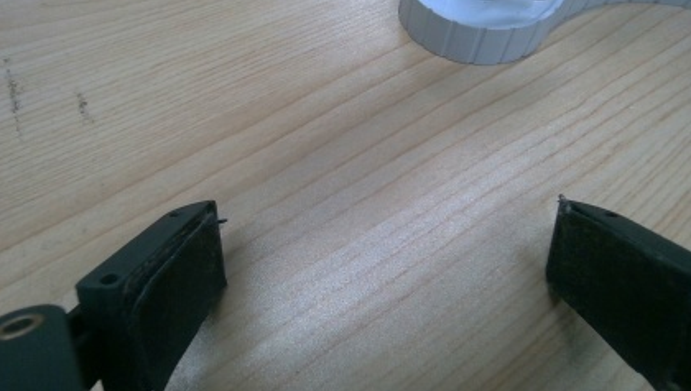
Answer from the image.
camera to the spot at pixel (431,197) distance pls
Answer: The spot at pixel (431,197) has a depth from the camera of 0.106 meters.
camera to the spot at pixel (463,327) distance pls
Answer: The spot at pixel (463,327) has a depth from the camera of 0.090 meters.
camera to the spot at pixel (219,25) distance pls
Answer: The spot at pixel (219,25) has a depth from the camera of 0.141 meters.
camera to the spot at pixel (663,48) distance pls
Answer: The spot at pixel (663,48) has a depth from the camera of 0.132 meters.
